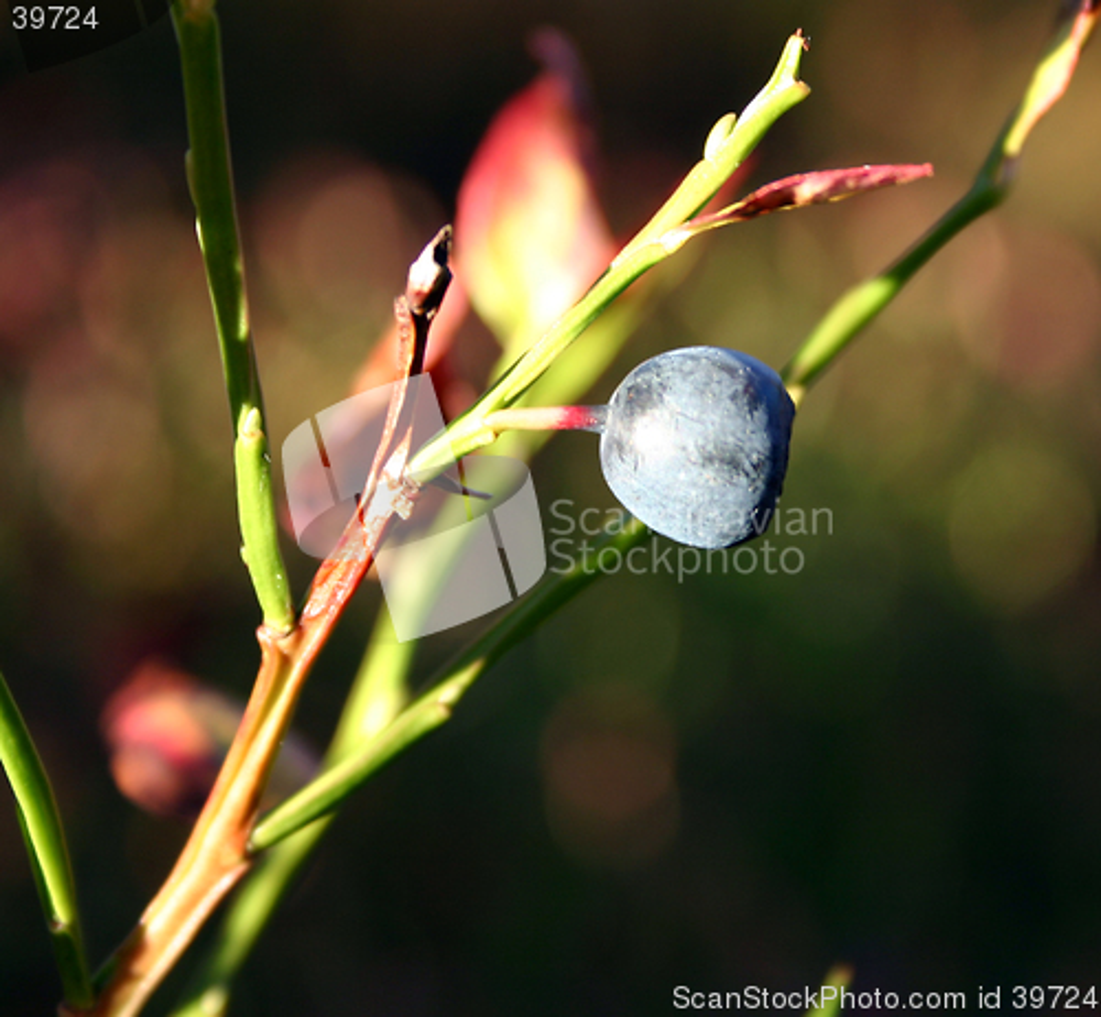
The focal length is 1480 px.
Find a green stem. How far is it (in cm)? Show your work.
Position in the image: (626, 260)
Edges: (423, 480), (802, 40)
Size in the image = √((802 - 423)² + (480 - 40)²) = 581 px
Actual size ≈ 2.1 cm
Distance = focal length × actual size / size in the image = 1480 × 2.1 / 581 = 5.3 cm
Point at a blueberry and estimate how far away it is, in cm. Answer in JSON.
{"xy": [699, 445], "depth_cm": 6.1}
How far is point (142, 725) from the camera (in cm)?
7.8
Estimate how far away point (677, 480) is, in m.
0.061
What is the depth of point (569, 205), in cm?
8.4
